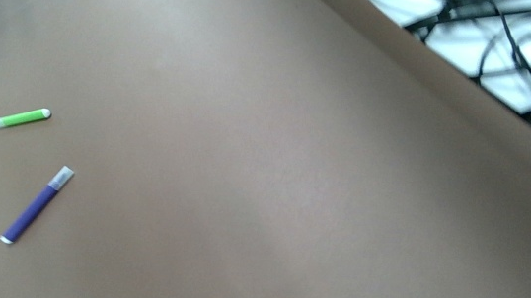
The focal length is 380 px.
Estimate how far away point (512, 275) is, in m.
0.311
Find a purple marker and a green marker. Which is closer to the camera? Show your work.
Purple marker: at (65, 175), depth ~ 54.5 cm
Green marker: at (43, 113), depth ~ 63.1 cm
Comparison: 54.5 < 63.1
Closer: purple marker
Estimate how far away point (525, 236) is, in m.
0.321
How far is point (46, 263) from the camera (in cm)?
48.8
